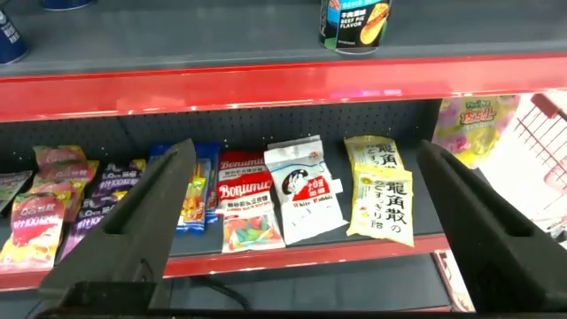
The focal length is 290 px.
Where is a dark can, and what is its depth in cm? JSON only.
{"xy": [356, 25], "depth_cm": 26.7}
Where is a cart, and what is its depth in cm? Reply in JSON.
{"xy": [545, 120], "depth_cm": 60.9}
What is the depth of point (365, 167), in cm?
70.9
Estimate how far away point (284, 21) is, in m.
0.343
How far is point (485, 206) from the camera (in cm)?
8.6
